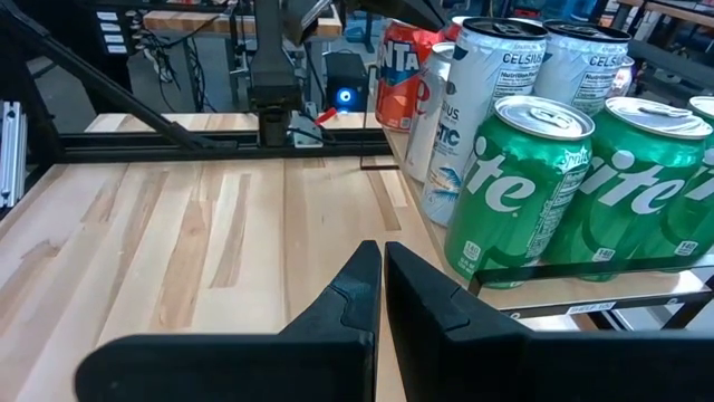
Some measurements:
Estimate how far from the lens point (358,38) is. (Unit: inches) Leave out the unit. 154.1
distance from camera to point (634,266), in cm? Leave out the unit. 25.1
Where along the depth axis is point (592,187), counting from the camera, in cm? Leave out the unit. 22.6
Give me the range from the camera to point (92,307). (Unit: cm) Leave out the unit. 38.5
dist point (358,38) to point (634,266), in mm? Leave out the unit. 4069
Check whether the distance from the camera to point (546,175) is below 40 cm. Yes
